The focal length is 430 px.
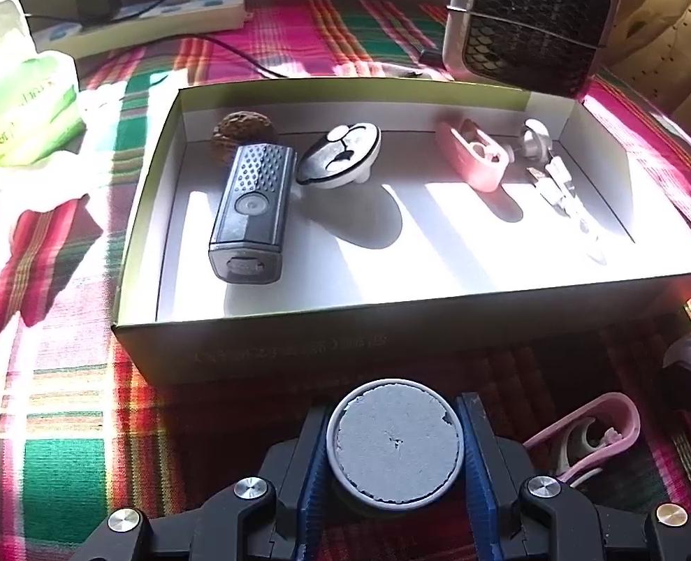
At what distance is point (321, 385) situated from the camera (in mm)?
141

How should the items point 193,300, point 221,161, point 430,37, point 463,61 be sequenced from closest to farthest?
1. point 193,300
2. point 221,161
3. point 463,61
4. point 430,37

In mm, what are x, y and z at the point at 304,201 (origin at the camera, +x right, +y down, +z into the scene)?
(-19, -36, 195)

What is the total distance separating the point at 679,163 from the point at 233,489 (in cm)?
39.5

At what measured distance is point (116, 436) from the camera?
12.3 cm

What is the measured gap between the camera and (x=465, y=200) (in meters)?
0.205

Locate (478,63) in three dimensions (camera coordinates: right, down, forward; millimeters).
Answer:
(90, -155, 267)

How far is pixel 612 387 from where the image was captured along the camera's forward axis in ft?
0.480

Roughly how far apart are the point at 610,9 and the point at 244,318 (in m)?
0.303

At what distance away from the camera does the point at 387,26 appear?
38.3cm

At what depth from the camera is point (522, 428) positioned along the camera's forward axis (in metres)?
0.135

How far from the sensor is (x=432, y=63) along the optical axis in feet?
1.052

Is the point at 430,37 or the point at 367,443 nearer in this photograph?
the point at 367,443

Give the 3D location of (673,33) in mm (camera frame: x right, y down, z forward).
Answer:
(547, -443, 490)

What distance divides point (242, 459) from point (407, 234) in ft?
0.377

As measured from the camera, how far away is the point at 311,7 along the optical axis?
1.351 ft

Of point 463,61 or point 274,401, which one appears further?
point 463,61

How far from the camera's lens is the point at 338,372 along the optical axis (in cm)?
14.4

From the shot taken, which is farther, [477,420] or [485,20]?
[485,20]

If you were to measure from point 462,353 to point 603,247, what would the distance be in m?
0.109

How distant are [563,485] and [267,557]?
59 millimetres

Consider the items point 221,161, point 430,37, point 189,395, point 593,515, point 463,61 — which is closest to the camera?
point 593,515

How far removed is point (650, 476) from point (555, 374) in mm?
59
